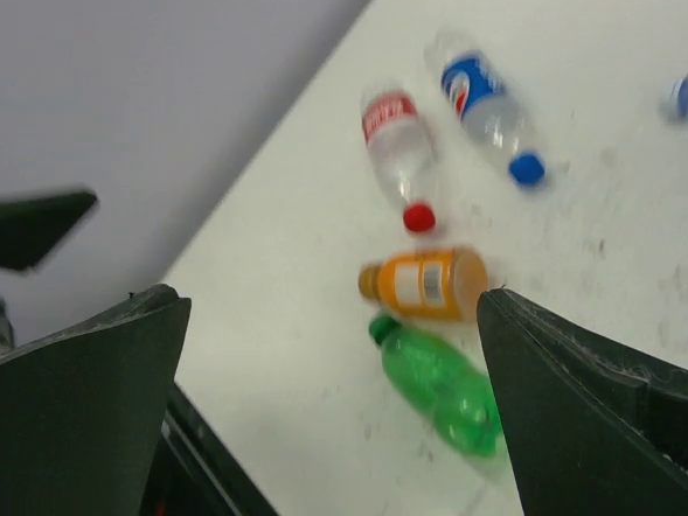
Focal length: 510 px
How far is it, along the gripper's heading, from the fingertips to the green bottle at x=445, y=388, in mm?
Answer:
I'd say 75 millimeters.
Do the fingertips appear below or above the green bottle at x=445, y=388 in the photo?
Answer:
The fingertips appear above the green bottle at x=445, y=388 in the photo.
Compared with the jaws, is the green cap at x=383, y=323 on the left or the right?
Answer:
Pretty sure it's right.
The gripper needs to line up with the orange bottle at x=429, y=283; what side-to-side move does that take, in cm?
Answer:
I'd say 7.7 centimeters to the right.
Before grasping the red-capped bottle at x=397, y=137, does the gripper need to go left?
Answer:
No.
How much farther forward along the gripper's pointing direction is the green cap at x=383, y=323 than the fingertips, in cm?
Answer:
Looks like 15.5 centimeters.
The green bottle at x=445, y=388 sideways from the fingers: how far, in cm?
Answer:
Roughly 8.2 centimeters to the right.
